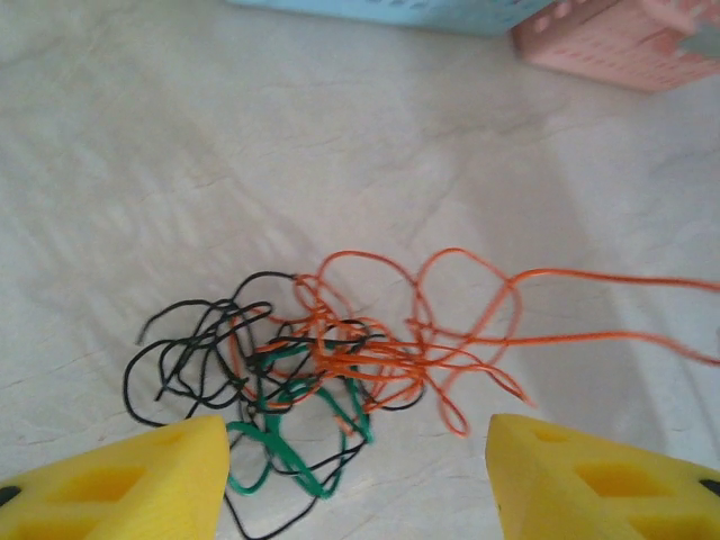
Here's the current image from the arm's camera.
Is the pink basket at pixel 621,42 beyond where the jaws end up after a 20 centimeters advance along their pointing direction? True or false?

true

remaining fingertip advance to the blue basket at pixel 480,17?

9.1 inches along the approach axis.

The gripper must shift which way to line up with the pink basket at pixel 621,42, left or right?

Right, as far as I can tell.

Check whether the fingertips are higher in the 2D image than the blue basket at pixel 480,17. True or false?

False.

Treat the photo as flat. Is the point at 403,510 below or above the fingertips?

In the photo, the point at 403,510 is below the fingertips.

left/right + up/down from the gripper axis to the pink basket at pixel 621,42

Go 6.9 inches to the right and 3.2 inches up.

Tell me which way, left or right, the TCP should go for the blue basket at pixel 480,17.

Right, that's it.

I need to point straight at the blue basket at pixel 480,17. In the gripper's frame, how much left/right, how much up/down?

The in-plane displacement from the gripper axis to the blue basket at pixel 480,17 amounts to 3.0 inches to the right and 3.7 inches up.

